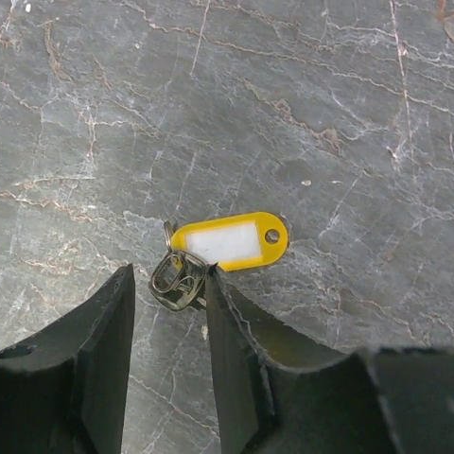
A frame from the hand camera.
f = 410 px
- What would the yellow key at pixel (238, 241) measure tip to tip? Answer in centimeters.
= 4.2
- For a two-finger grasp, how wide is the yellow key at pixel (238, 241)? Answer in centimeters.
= 2.1
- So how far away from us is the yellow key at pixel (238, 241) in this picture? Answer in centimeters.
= 16.6
